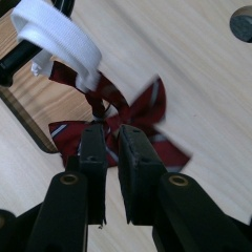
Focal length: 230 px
viewer distance to the point at (x=161, y=173):
76 millimetres.
range to the point at (x=161, y=45):
297 millimetres.
the point at (x=225, y=154) depth estimate:
279 millimetres.
dist the point at (x=163, y=10) to the point at (x=161, y=45):
48 millimetres.
the point at (x=196, y=174) distance from viewpoint:
274 millimetres.
distance between the point at (x=196, y=174) and the point at (x=211, y=70):
125 millimetres.
